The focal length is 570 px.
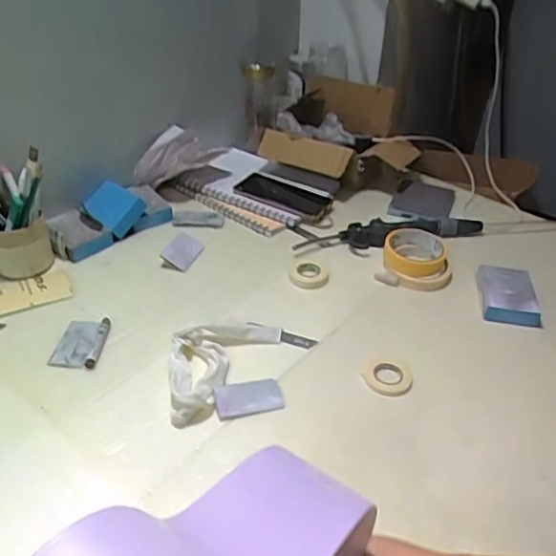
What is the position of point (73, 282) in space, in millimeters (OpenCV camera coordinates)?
(-281, 6, 781)

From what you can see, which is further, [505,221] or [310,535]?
[505,221]

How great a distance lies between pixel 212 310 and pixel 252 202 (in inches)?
10.67

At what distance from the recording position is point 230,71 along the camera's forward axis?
992mm

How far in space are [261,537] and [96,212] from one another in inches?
26.51

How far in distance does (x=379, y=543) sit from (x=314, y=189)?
63.4 centimetres

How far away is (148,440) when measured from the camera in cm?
58.7

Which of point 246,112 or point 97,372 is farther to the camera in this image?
point 246,112

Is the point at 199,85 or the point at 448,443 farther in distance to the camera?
the point at 199,85

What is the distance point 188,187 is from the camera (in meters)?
0.97

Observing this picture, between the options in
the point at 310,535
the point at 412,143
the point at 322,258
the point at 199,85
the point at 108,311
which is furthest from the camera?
the point at 199,85

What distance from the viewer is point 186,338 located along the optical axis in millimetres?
679

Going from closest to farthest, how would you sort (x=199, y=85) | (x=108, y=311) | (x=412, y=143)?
(x=108, y=311), (x=412, y=143), (x=199, y=85)

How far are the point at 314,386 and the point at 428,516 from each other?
18.4 cm

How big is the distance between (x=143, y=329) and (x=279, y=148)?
427mm

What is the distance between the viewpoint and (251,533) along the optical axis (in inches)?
10.62

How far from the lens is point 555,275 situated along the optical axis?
0.79 meters

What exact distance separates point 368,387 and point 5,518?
38.6 cm

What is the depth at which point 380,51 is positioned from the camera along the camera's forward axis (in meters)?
0.97

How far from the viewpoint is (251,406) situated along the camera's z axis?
61.9 cm

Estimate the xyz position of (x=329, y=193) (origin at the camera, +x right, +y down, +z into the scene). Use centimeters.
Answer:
(8.4, -13.9, 93.5)

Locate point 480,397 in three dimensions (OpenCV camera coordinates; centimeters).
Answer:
(23.0, 13.6, 64.7)

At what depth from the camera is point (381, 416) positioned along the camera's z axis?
617mm
